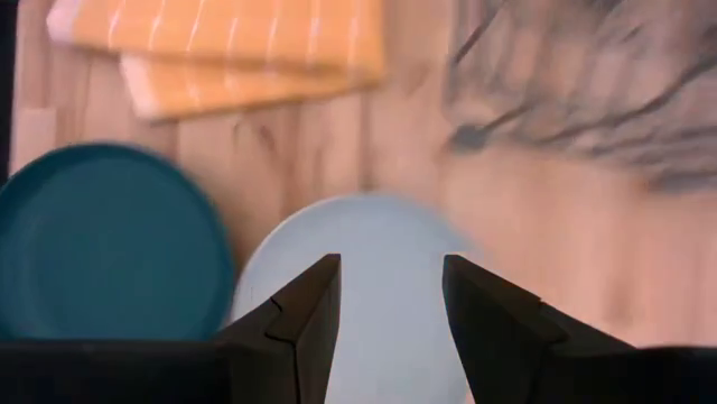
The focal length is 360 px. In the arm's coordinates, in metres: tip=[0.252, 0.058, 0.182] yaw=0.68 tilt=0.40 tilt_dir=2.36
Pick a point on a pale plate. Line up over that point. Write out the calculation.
Pale plate: pixel (359, 297)
Going straight down, the gripper lands at: (385, 235)
Offset right in the image ≈ -0.022 m
Offset up in the image ≈ -0.051 m
Image right, in the arm's axes = (cos(yaw), sin(yaw)) = (cos(0.68), sin(0.68)) = (0.778, 0.629)
Image up, in the arm's axes = (-sin(yaw), cos(yaw)) = (-0.629, 0.778)
Move = offset right · image right + offset up · image up = -0.022 · (0.778, 0.629) + (-0.051) · (-0.629, 0.778) = (0.015, -0.054) m
Goal = tip + move = (0.252, 0.058) + (0.015, -0.054) = (0.267, 0.004) m
Length of the move = √(0.015² + (-0.054)²) = 0.056 m
Lined up before the move (within 0.02 m)? 0.056 ≥ 0.02, so no
